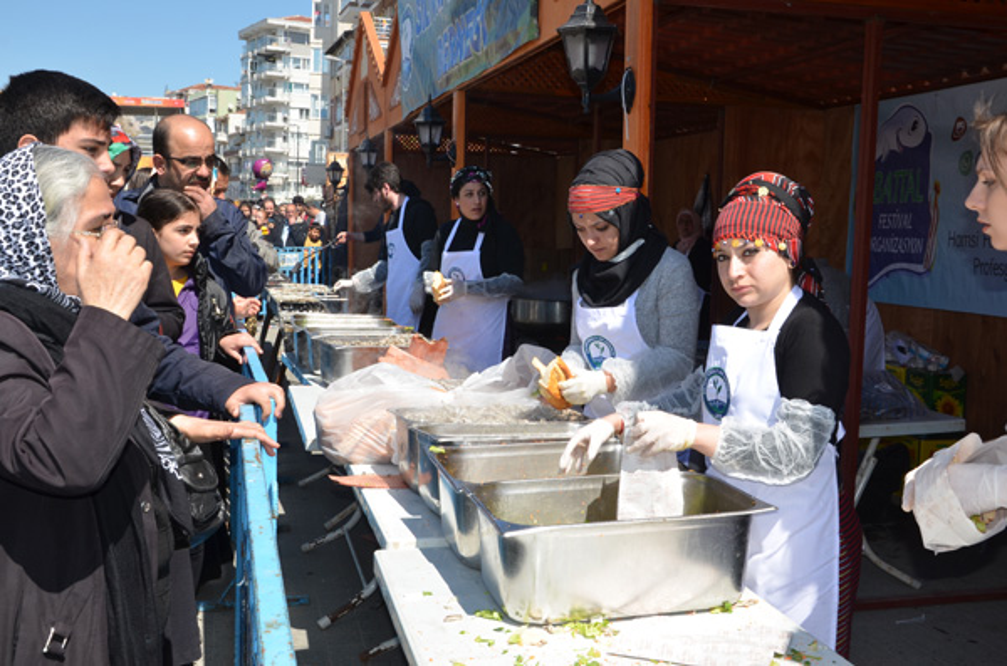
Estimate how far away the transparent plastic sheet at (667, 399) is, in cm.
240.8
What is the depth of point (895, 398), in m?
4.129
